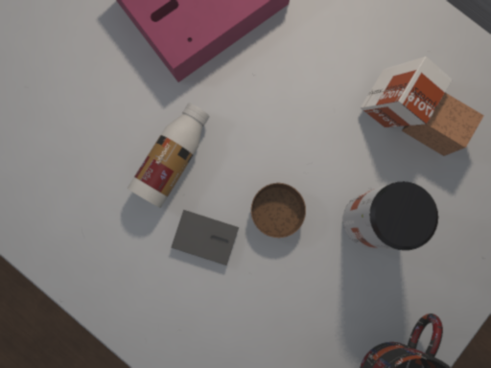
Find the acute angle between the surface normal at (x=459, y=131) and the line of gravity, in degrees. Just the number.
0
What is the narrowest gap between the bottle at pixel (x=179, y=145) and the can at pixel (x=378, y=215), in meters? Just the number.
0.19
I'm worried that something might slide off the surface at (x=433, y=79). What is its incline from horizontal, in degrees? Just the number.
19
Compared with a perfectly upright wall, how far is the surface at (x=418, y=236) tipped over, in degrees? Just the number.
89
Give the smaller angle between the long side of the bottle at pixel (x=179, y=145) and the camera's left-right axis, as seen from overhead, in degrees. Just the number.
59
